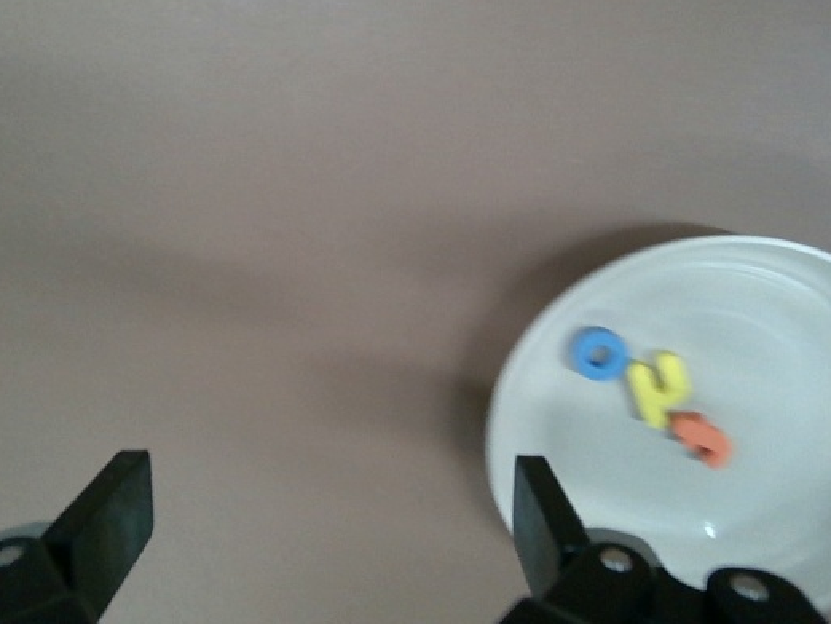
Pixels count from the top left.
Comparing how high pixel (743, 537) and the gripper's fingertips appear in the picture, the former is lower.
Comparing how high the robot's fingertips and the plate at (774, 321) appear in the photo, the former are lower.
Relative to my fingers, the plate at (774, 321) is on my right.
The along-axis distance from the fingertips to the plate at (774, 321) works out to 115 mm.
